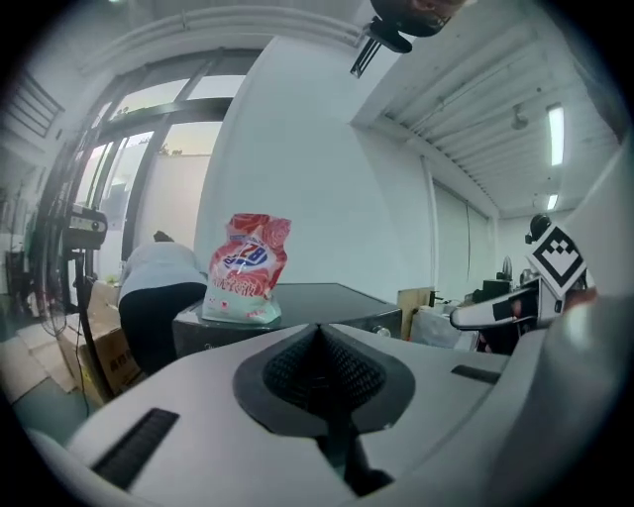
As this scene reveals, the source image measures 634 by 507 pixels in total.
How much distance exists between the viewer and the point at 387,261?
148.5cm

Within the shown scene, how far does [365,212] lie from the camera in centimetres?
141.4

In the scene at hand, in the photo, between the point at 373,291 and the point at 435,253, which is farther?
the point at 435,253

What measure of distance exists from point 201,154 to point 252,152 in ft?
2.72

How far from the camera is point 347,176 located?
4.487 ft

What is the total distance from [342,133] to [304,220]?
1121 millimetres

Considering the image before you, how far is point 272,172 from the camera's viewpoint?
1.15 meters

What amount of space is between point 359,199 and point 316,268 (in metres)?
0.80

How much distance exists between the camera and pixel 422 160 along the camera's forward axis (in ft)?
5.96

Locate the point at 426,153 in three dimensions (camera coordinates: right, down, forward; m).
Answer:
(1.689, -1.523, 1.764)

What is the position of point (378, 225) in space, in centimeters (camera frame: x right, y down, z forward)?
(63.3, -27.6, 146.1)

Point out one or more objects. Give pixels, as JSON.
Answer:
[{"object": "machine", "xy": [296, 308]}]

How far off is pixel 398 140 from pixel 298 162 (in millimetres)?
1533

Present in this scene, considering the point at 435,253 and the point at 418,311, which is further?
the point at 435,253

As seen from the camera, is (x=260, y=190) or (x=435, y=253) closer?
(x=260, y=190)

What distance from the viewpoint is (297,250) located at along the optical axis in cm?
120.4

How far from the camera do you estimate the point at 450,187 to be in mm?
2266

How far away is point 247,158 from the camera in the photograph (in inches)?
42.76
